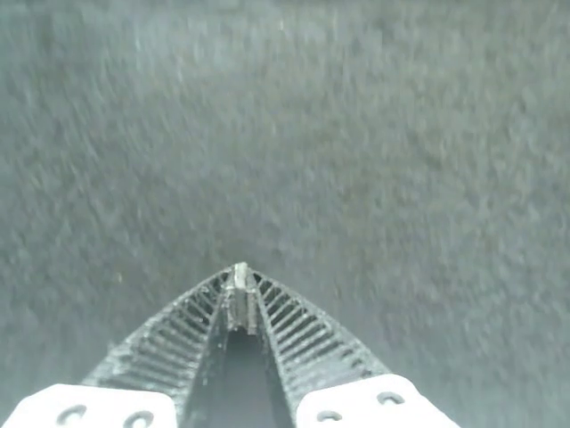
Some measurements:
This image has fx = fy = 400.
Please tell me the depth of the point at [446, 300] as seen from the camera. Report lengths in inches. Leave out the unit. 5.5
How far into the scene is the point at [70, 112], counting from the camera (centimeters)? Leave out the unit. 13.1
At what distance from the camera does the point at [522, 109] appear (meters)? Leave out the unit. 0.132
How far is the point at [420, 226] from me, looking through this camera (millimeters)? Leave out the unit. 146
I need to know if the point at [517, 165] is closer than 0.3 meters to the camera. Yes.
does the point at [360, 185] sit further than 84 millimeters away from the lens Yes.
